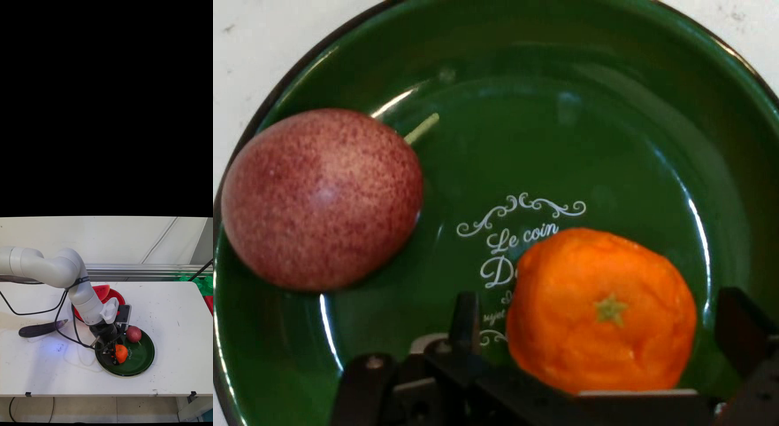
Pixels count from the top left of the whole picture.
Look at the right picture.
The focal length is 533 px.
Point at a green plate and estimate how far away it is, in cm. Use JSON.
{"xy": [611, 114], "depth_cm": 22.7}
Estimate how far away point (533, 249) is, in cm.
19.9
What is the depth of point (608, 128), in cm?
22.7
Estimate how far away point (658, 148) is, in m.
0.225
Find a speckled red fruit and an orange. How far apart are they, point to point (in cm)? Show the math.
Speckled red fruit: at (319, 200), depth ~ 16.3 cm
Orange: at (602, 308), depth ~ 16.9 cm
Gap in the image plane ~ 9.3 cm
Depth gap = 16.9 - 16.3 = 0.6 cm
Distance = sqrt(gap in the image plane**2 + depth gap**2) = sqrt(9.3**2 + 0.6**2) = 9.3 cm
